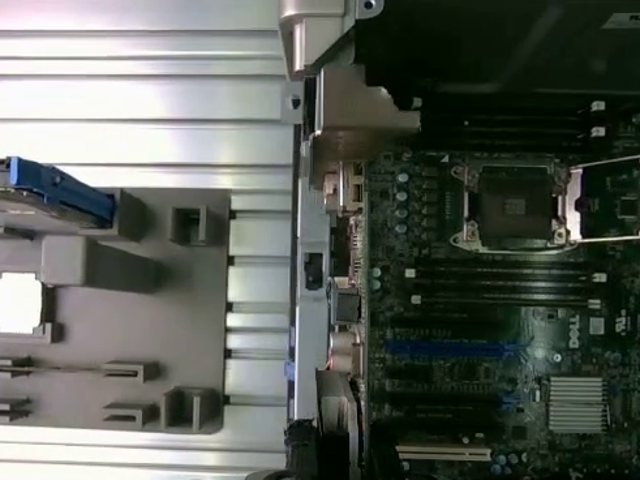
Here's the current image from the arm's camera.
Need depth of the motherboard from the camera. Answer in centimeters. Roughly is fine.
approximately 41 centimeters
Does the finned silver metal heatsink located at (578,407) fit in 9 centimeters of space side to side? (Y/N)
Y
